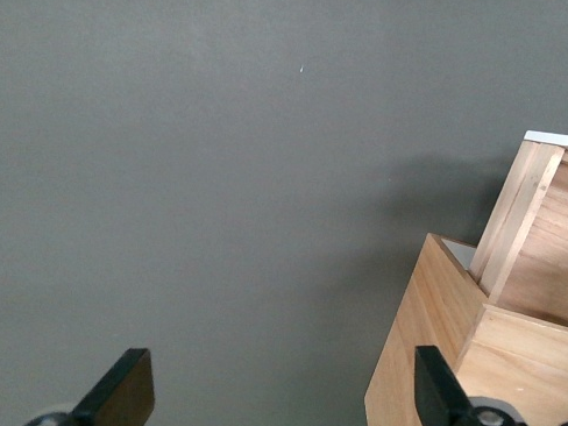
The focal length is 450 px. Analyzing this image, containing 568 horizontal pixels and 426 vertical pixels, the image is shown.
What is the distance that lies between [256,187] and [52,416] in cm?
45.6

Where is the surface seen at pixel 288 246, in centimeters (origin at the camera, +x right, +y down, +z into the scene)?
(0.6, 4.2, 58.1)

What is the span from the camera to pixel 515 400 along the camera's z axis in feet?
1.231

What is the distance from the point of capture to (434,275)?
0.497 metres

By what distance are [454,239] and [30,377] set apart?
623mm

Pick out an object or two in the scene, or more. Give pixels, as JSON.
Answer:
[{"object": "box", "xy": [409, 346]}]

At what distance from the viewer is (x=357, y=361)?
0.619 metres

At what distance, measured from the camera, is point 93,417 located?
118mm

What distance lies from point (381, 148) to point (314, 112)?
9.1cm

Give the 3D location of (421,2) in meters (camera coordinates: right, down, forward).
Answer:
(0.154, -0.234, 0.488)

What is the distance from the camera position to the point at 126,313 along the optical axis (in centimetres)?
62.8

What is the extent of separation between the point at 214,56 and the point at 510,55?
1.114ft

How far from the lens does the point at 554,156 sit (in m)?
0.354

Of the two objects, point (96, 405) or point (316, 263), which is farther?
point (316, 263)

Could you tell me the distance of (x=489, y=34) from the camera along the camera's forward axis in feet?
1.609

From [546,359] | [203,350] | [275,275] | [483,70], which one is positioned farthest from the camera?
[203,350]

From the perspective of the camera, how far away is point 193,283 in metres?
0.607

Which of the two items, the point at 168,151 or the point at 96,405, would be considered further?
the point at 168,151
